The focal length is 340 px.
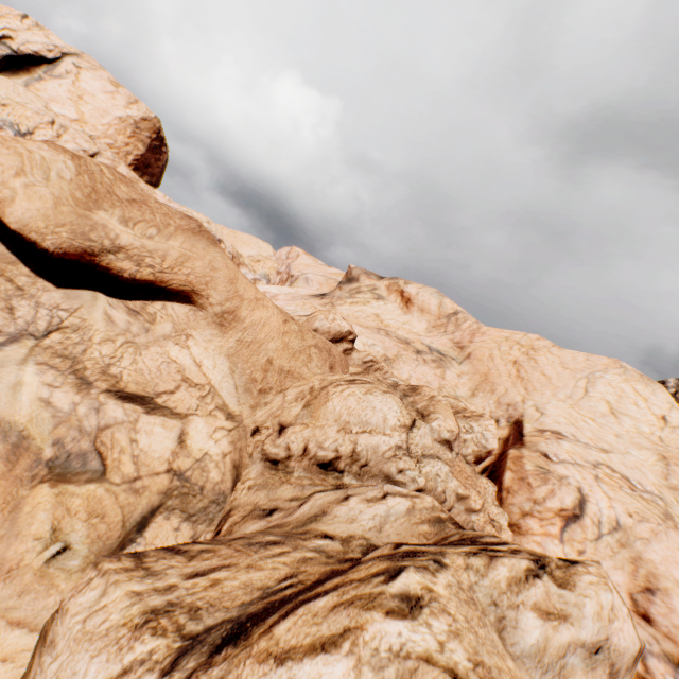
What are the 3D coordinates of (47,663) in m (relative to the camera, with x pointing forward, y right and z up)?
(4.19, -3.61, -4.00)

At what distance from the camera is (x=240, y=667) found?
10.4 feet

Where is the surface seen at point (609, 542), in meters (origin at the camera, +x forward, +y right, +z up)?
(11.86, 9.43, -7.10)

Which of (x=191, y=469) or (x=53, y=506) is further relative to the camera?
(x=191, y=469)

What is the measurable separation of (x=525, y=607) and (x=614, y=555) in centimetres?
1139

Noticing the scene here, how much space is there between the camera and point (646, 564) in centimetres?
1102

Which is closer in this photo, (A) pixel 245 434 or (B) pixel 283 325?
(A) pixel 245 434

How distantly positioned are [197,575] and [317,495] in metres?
3.18

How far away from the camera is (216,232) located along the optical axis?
4694cm

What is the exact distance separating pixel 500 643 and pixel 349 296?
30958 mm

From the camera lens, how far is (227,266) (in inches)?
477

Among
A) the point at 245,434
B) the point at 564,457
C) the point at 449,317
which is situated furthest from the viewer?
the point at 449,317

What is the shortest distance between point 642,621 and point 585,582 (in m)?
10.2

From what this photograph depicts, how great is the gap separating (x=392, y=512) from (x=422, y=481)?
2925 mm

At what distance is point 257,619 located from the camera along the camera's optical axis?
3.85 metres

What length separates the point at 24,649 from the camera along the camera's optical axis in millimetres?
6199

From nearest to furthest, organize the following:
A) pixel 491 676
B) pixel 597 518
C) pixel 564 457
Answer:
pixel 491 676 → pixel 597 518 → pixel 564 457

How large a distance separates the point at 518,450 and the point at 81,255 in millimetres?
18059

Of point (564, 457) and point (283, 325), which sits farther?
point (564, 457)

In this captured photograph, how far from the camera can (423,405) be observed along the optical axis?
40.4ft

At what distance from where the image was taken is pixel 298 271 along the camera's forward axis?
48625 mm

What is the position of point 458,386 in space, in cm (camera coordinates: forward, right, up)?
(2288, 804, -318)

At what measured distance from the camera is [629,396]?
18.2m
